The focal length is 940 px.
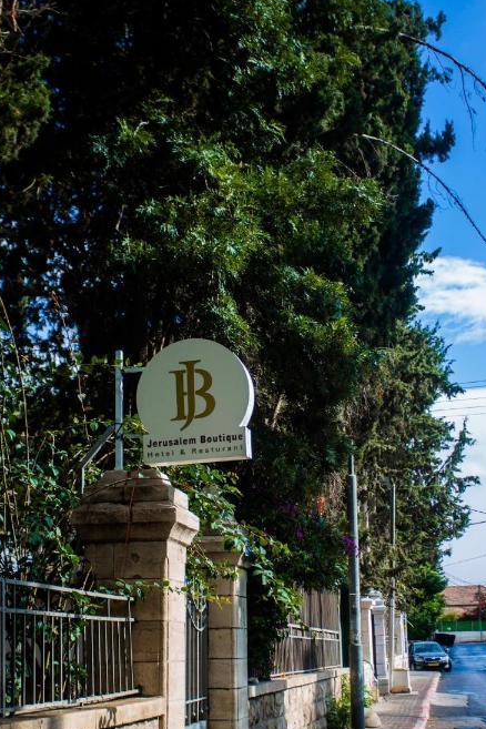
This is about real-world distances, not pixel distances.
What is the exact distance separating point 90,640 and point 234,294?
6555 millimetres

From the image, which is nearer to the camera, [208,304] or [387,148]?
[208,304]

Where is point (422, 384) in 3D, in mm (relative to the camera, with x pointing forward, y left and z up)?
(25716, -4844, -547)

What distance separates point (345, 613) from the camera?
81.3 ft

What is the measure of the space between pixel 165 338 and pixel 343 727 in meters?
8.86

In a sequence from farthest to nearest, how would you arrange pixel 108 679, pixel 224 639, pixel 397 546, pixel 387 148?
pixel 397 546, pixel 387 148, pixel 224 639, pixel 108 679

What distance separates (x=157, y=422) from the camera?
289 inches

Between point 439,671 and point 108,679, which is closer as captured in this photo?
point 108,679

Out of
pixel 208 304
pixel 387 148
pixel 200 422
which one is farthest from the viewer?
pixel 387 148

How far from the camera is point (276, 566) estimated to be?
12.4 metres

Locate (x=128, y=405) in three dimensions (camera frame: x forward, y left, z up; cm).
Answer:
(1119, 137, -49)

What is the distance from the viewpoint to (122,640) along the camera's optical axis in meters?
6.60

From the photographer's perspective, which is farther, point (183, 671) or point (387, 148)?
point (387, 148)

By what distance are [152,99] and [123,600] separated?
6987mm

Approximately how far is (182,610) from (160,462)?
1.18m

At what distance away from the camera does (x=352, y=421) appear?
18.7m

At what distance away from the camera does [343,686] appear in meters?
19.2

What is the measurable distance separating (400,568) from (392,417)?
13.1 ft

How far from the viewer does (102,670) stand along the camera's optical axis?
20.7 ft

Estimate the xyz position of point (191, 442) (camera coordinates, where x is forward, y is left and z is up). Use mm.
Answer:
(7223, 396, -597)

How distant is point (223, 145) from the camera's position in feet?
38.8

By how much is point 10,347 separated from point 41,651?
2667mm

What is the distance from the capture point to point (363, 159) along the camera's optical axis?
1467cm
